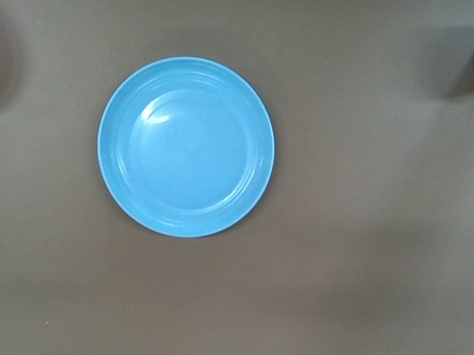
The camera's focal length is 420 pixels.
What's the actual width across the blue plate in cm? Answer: 20.1
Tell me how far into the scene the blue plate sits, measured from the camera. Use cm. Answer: 48.6
